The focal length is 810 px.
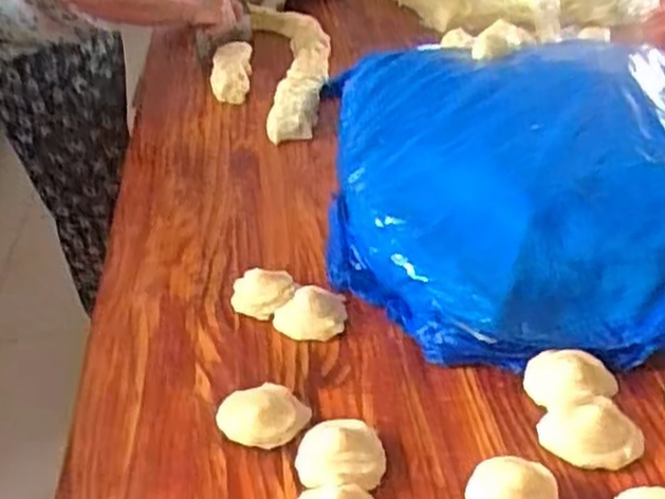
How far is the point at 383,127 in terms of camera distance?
3.936ft

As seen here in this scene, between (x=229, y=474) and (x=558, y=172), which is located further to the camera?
(x=558, y=172)

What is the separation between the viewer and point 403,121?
1.180 metres

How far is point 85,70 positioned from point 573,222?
97.1 centimetres

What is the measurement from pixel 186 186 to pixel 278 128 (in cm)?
17.9

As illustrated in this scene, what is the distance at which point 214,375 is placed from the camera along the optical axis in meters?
0.880

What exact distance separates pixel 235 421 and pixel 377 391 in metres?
0.152

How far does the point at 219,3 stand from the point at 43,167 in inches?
18.98

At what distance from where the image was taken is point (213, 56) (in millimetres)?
1542

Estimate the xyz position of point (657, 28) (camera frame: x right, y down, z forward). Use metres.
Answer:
(0.628, -0.428, 1.565)

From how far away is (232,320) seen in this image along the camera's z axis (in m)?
0.981

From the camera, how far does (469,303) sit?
84.8 centimetres

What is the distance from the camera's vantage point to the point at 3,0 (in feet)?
4.562

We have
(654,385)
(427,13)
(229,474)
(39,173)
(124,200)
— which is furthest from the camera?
(427,13)

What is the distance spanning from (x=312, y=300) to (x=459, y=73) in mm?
473

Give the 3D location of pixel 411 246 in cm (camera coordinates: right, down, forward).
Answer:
(8.8, -0.3, 90.6)

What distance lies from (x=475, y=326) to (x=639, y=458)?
0.202 meters

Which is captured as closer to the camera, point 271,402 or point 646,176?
point 271,402

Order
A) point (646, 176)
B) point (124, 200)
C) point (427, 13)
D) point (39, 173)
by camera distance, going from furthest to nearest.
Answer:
1. point (427, 13)
2. point (39, 173)
3. point (124, 200)
4. point (646, 176)

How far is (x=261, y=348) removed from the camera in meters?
0.929

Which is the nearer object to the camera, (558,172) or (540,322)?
(540,322)

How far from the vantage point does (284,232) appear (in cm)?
111.9

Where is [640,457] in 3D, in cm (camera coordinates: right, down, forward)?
(28.5, 19.3, 75.1)
